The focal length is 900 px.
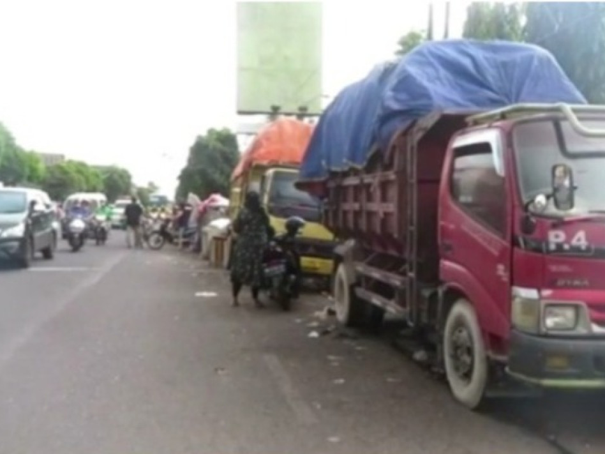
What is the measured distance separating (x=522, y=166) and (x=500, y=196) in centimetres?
27

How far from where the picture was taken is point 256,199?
509 inches

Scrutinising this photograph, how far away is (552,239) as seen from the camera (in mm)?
5715

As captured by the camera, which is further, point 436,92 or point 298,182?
point 298,182

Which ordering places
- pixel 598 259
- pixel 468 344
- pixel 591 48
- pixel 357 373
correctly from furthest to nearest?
1. pixel 591 48
2. pixel 357 373
3. pixel 468 344
4. pixel 598 259

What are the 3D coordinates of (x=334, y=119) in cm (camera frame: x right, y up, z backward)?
(40, 132, -1109)

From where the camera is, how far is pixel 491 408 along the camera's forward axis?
22.2 feet

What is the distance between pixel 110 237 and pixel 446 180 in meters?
35.5

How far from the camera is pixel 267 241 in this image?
1291cm

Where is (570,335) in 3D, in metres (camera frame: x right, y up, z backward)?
(1.71, -0.69, -5.75)

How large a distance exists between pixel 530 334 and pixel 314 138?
6796 millimetres

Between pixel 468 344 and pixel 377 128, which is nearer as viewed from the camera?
pixel 468 344

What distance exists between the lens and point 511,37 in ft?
52.8

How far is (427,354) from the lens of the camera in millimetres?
8850

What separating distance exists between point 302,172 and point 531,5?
5748 millimetres

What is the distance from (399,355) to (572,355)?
3.57 metres

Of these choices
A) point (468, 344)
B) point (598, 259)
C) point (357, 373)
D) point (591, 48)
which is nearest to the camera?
point (598, 259)

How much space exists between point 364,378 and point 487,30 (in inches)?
401

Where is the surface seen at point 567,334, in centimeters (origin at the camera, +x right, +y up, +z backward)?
(169, -68, -575)

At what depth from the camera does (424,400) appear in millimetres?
7118

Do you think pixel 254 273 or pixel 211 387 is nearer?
pixel 211 387

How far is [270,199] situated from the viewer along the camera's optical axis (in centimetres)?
1630

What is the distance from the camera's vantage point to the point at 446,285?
7.15m
